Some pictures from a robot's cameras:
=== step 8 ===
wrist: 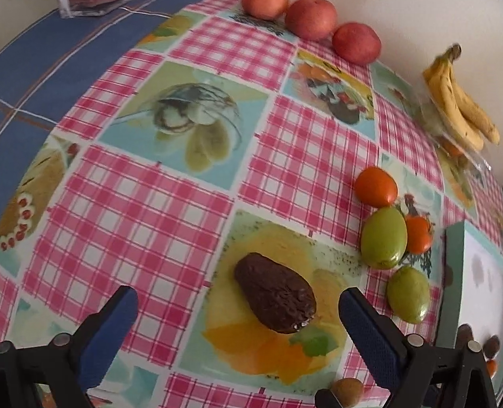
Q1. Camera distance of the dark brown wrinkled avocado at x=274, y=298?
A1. 127 mm

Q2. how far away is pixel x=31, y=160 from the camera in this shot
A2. 137 mm

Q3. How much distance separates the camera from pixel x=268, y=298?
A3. 129 mm

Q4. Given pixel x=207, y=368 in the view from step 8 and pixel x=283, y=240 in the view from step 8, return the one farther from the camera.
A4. pixel x=283, y=240 in the view from step 8

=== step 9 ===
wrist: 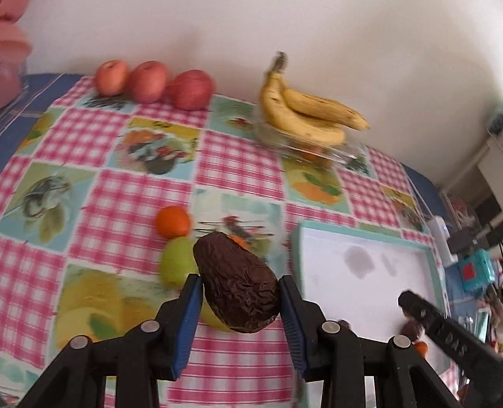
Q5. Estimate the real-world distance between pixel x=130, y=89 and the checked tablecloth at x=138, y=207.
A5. 234 mm

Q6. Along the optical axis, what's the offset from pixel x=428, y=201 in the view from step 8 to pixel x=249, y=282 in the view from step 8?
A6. -100 mm

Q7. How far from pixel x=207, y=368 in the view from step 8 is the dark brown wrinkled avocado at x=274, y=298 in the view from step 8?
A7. 65 mm

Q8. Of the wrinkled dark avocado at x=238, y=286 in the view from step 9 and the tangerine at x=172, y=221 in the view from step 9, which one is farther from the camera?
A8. the tangerine

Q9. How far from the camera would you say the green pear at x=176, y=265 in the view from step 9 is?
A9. 204 mm

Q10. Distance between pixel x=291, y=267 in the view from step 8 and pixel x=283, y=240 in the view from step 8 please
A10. 20 mm

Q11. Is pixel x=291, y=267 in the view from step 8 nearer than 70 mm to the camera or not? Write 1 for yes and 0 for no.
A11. 0

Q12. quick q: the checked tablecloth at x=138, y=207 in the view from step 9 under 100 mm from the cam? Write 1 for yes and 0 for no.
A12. 0

